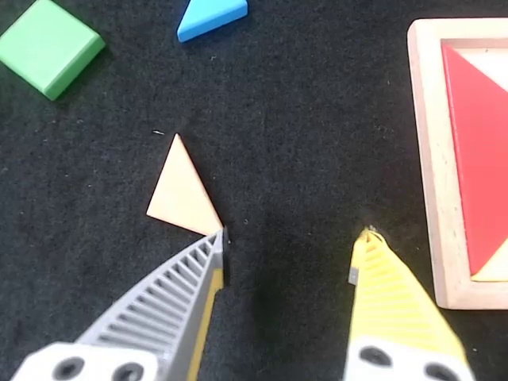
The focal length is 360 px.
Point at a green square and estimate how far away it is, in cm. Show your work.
Location: (50, 46)
Edge pixels: (18, 19), (78, 74)
Size in the image = √((78 − 18)² + (74 − 19)²) = 81 px
Physical size ≈ 3.7 cm
Depth = focal length × physical size / size in the image = 360 × 3.7 / 81 = 16.4 cm
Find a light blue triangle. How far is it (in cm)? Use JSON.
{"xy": [211, 15], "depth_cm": 16.0}
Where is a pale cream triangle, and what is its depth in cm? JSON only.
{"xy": [182, 194], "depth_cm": 14.1}
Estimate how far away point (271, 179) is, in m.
0.150
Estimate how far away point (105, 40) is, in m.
0.165
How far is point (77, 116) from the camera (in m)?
0.158
